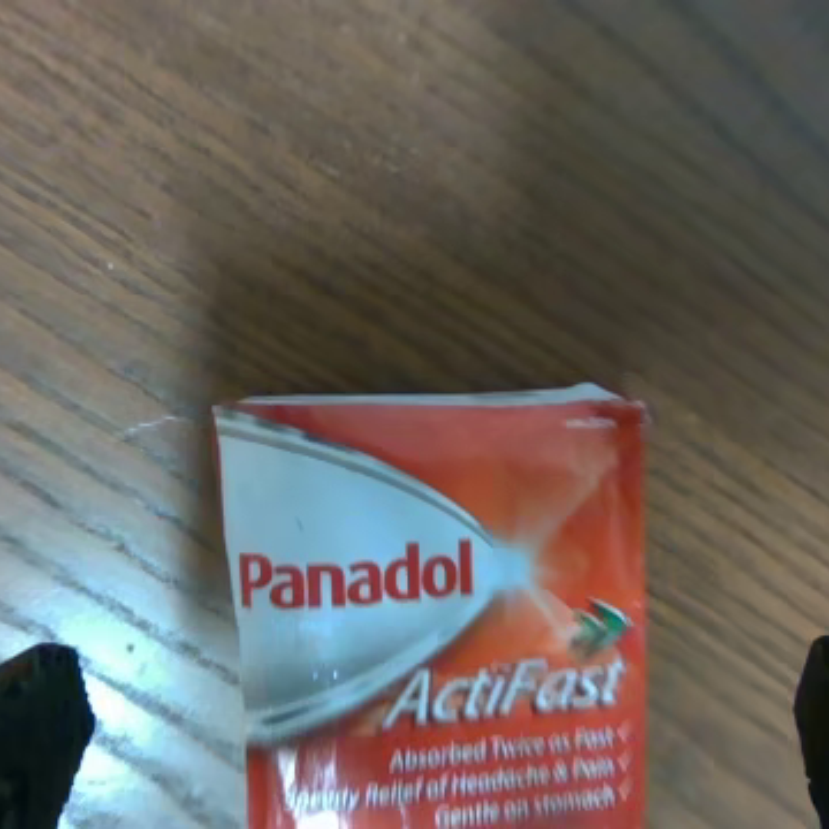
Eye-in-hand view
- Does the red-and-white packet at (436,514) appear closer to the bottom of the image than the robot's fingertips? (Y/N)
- N
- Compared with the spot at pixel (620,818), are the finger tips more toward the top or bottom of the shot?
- Top
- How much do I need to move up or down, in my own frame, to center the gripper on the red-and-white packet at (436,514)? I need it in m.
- Up by 0.006 m
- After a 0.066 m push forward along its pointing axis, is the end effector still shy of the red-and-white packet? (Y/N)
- N
